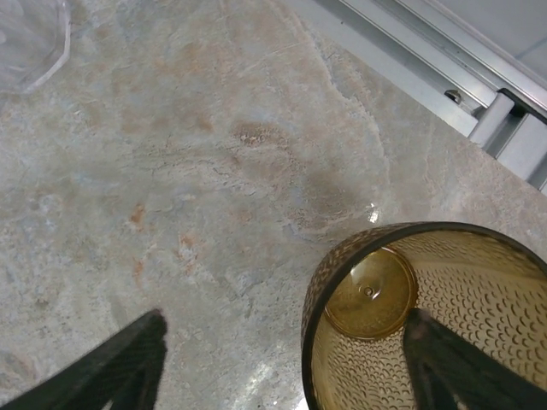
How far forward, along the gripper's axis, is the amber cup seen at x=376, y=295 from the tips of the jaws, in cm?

Approximately 5.8 centimetres.

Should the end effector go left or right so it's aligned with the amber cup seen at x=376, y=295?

Right.

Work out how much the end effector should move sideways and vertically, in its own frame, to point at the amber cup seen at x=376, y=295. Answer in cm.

4.6 centimetres to the right, then 3.8 centimetres down.

